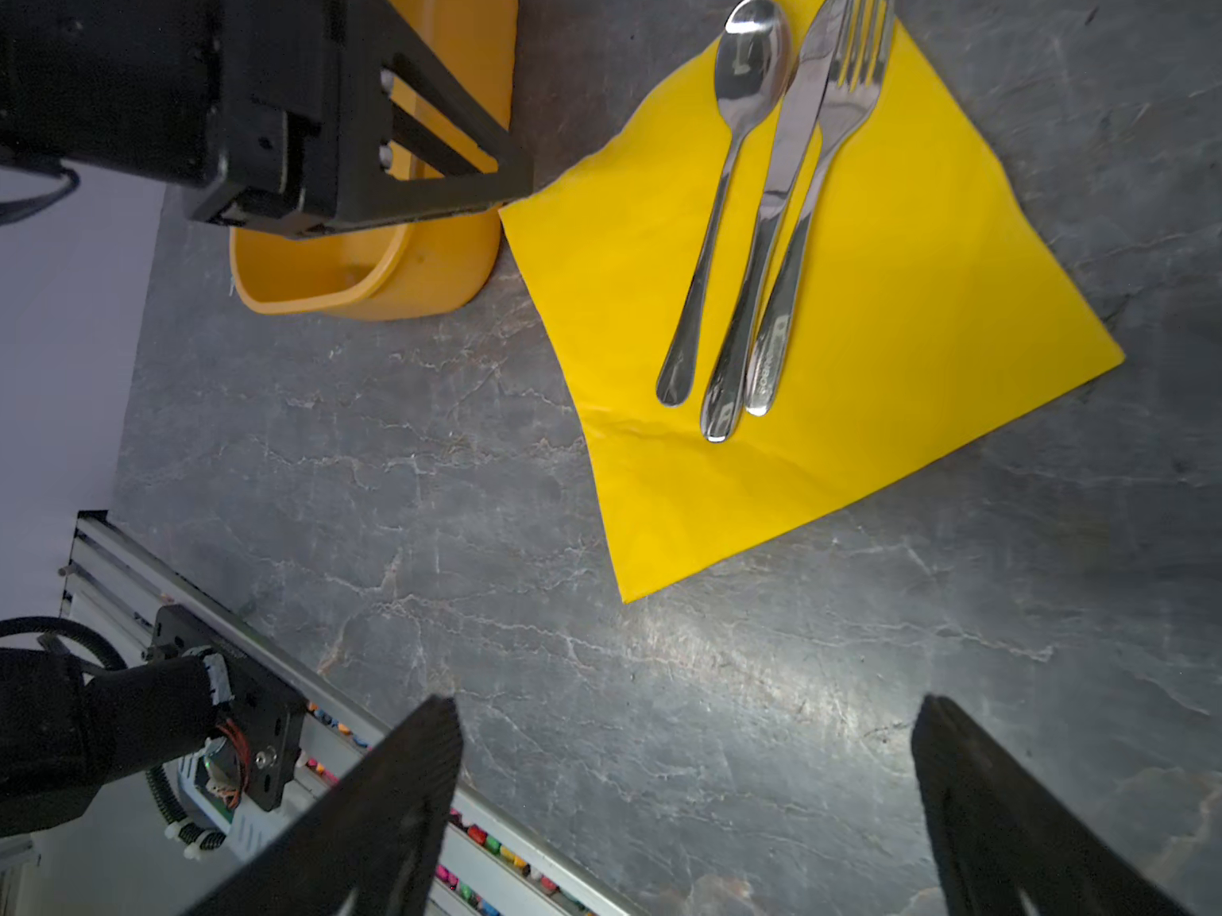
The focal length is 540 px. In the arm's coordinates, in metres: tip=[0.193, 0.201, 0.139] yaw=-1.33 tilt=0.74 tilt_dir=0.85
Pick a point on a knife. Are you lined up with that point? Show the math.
Knife: at (806, 93)
Going straight down, the gripper lands at: (831, 598)
Error right in the picture ~ -0.003 m
Error up in the picture ~ 0.194 m
Picture right, in the arm's axes = (cos(yaw), sin(yaw)) = (cos(-1.33), sin(-1.33)) = (0.238, -0.971)
Picture up, in the arm's axes = (-sin(yaw), cos(yaw)) = (0.971, 0.238)
Move = error right * picture right + error up * picture up = -0.003 * (0.238, -0.971) + 0.194 * (0.971, 0.238) = (0.188, 0.049) m
New position = tip + move = (0.193, 0.201) + (0.188, 0.049) = (0.381, 0.250) m
Length of the move = sqrt(0.188**2 + 0.049**2) = 0.194 m
Lined up (within 0.02 m)? 0.194 >= 0.02, so no
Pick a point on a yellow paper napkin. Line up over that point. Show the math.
Yellow paper napkin: at (944, 328)
Going straight down, the gripper lands at: (831, 598)
Error right in the picture ~ 0.044 m
Error up in the picture ~ 0.093 m
Picture right, in the arm's axes = (cos(yaw), sin(yaw)) = (cos(-1.33), sin(-1.33)) = (0.238, -0.971)
Picture up, in the arm's axes = (-sin(yaw), cos(yaw)) = (0.971, 0.238)
Move = error right * picture right + error up * picture up = 0.044 * (0.238, -0.971) + 0.093 * (0.971, 0.238) = (0.101, -0.021) m
New position = tip + move = (0.193, 0.201) + (0.101, -0.021) = (0.294, 0.180) m
Length of the move = sqrt(0.101**2 + (-0.021)**2) = 0.103 m
Lined up before the move (within 0.02 m)? 0.103 >= 0.02, so no
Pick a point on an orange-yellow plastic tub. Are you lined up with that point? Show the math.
Orange-yellow plastic tub: at (415, 268)
Going straight down, the gripper lands at: (831, 598)
Error right in the picture ~ -0.181 m
Error up in the picture ~ 0.137 m
Picture right, in the arm's axes = (cos(yaw), sin(yaw)) = (cos(-1.33), sin(-1.33)) = (0.238, -0.971)
Picture up, in the arm's axes = (-sin(yaw), cos(yaw)) = (0.971, 0.238)
Move = error right * picture right + error up * picture up = -0.181 * (0.238, -0.971) + 0.137 * (0.971, 0.238) = (0.090, 0.208) m
New position = tip + move = (0.193, 0.201) + (0.090, 0.208) = (0.283, 0.409) m
Length of the move = sqrt(0.090**2 + 0.208**2) = 0.227 m
Lined up (within 0.02 m)? 0.227 >= 0.02, so no
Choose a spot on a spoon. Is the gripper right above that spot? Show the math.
Spoon: at (753, 59)
Going straight down, the gripper lands at: (831, 598)
Error right in the picture ~ -0.022 m
Error up in the picture ~ 0.207 m
Picture right, in the arm's axes = (cos(yaw), sin(yaw)) = (cos(-1.33), sin(-1.33)) = (0.238, -0.971)
Picture up, in the arm's axes = (-sin(yaw), cos(yaw)) = (0.971, 0.238)
Move = error right * picture right + error up * picture up = -0.022 * (0.238, -0.971) + 0.207 * (0.971, 0.238) = (0.196, 0.071) m
New position = tip + move = (0.193, 0.201) + (0.196, 0.071) = (0.389, 0.272) m
Length of the move = sqrt(0.196**2 + 0.071**2) = 0.208 m
Lined up (within 0.02 m)? 0.208 >= 0.02, so no
